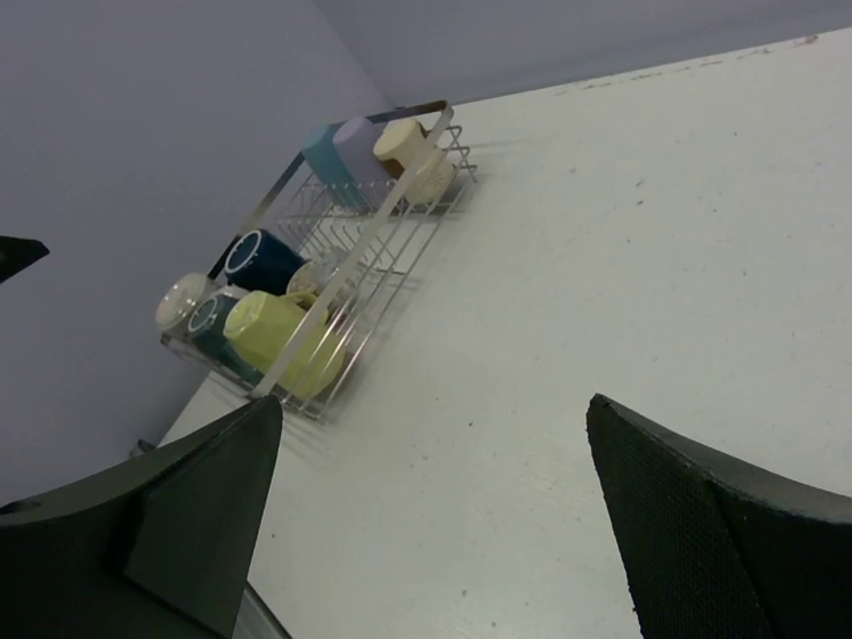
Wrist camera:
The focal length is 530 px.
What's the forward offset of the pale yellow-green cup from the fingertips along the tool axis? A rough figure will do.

Approximately 254 millimeters.

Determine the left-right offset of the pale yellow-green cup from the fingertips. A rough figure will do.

About 169 millimeters left.

